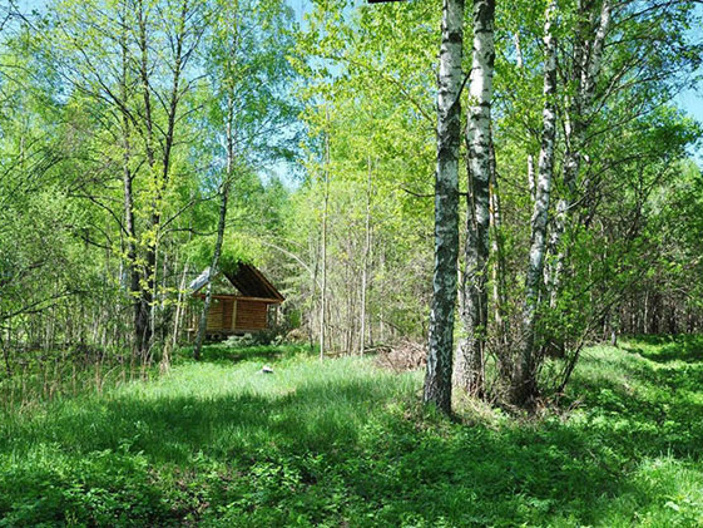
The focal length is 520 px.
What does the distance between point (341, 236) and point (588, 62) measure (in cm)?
834

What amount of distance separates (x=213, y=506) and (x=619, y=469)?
3.82 m

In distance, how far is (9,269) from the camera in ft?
24.3

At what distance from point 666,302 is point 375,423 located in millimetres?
33557

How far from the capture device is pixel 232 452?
5279mm

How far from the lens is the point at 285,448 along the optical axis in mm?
5436

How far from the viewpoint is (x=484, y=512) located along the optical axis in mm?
4015

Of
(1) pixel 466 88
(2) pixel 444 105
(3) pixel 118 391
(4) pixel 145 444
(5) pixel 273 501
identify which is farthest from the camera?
(1) pixel 466 88

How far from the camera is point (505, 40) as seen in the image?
1080 centimetres

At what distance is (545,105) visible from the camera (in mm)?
7919

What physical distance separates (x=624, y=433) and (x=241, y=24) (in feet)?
45.0

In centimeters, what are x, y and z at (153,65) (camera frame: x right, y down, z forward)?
(-497, -497, 1270)

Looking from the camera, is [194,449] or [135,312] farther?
[135,312]

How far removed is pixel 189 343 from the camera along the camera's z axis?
2127 centimetres

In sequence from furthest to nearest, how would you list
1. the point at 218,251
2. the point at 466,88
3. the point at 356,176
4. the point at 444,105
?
1. the point at 218,251
2. the point at 356,176
3. the point at 466,88
4. the point at 444,105

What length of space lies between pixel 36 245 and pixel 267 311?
18.7 m

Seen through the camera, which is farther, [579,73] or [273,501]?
[579,73]

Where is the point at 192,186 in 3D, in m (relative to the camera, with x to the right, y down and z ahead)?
(-5.59, -2.72, 17.82)

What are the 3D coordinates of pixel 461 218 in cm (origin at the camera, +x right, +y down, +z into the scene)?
(319, -131, 1524)

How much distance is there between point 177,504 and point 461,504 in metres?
2.31

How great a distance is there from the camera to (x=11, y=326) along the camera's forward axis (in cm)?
754

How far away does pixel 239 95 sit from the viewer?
15.2 metres
